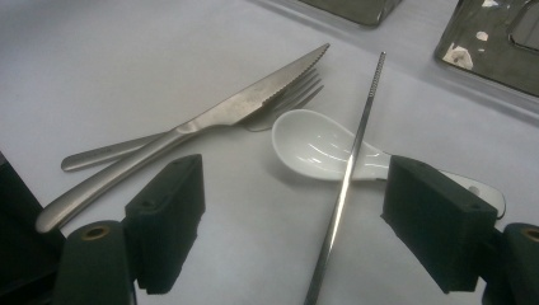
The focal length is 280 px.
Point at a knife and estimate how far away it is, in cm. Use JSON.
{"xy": [242, 104], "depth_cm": 19.1}
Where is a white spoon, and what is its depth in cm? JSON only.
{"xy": [312, 139], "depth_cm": 17.1}
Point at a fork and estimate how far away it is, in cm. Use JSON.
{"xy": [305, 87], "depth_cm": 20.8}
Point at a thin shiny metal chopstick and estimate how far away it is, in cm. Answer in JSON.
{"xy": [317, 278], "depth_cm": 14.4}
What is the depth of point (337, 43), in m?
0.230
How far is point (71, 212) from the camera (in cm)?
17.3
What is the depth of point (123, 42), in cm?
26.1
